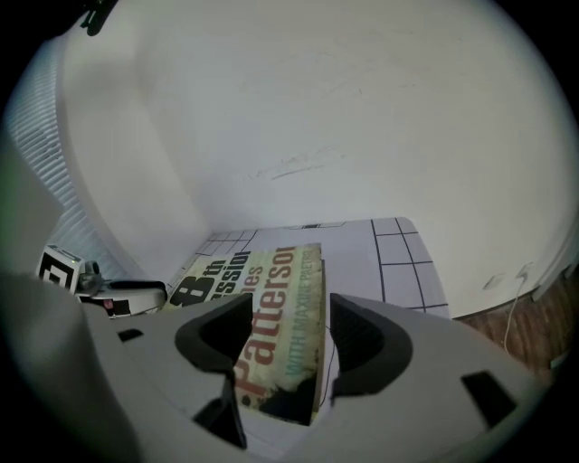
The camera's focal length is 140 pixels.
Query: Checking: how far is pixel (365, 149) from my camera right now?
Result: 19.2 cm
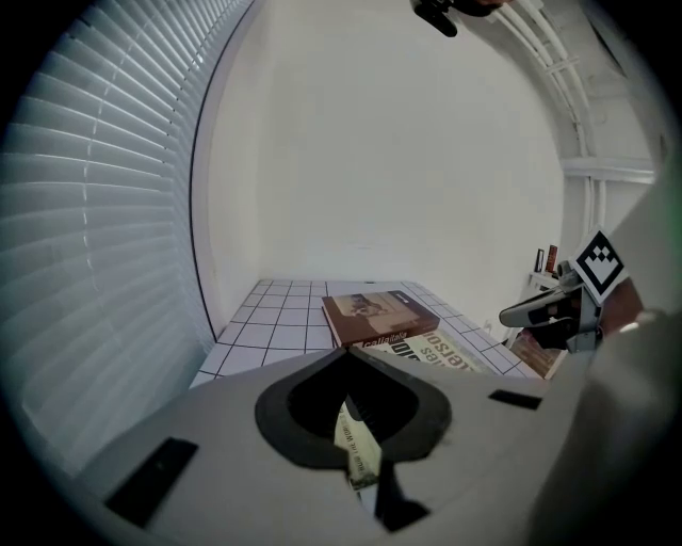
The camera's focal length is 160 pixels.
Query: Checking: how far is the brown book located at (378, 315) from my camera right now?
Result: 33.1 cm
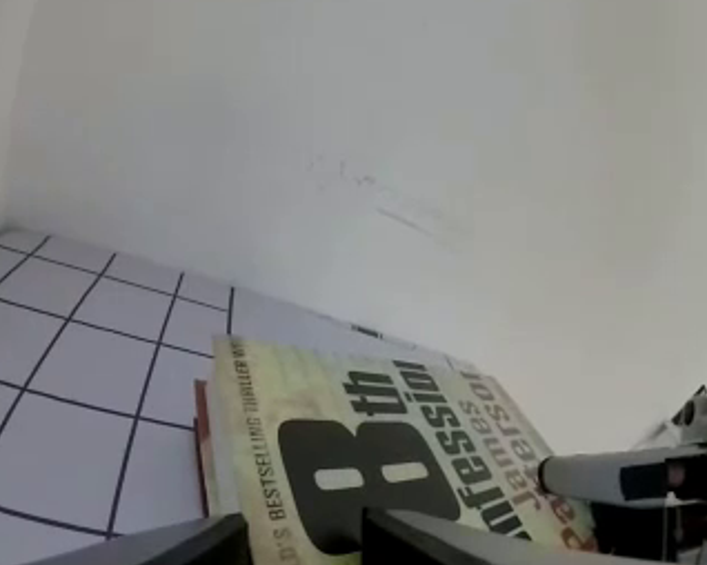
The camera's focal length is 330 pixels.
Query: Checking: how far is pixel (467, 132) from my camera right now?
Result: 32.5 cm
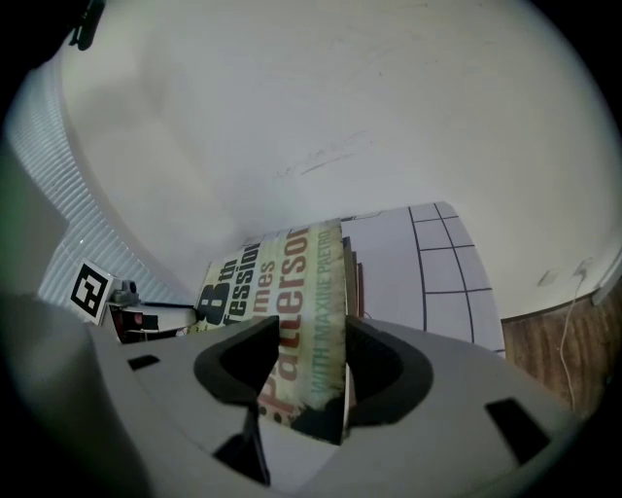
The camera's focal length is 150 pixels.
Query: Checking: how far is pixel (363, 196) from my camera right now?
Result: 27.9 cm
